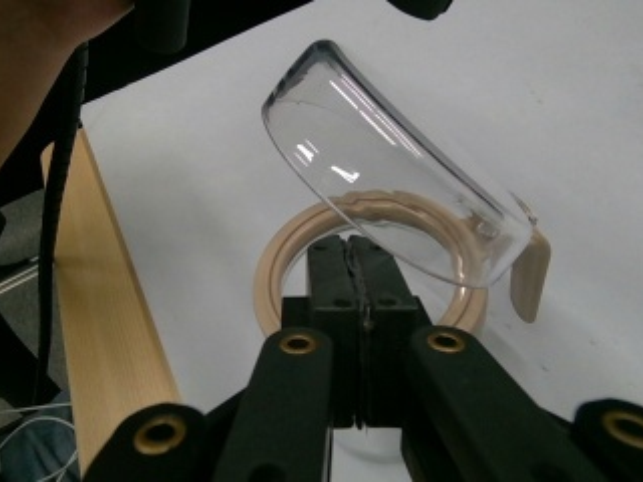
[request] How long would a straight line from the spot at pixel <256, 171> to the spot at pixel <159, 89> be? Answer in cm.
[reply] 20 centimetres
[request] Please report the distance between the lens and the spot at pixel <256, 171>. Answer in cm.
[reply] 34 centimetres
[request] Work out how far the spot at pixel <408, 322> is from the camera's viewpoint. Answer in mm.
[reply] 77 millimetres
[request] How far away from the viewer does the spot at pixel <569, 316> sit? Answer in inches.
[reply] 9 inches
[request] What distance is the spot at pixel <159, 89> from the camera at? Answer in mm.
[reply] 455 millimetres
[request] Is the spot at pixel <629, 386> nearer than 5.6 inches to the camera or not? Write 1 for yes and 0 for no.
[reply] 0
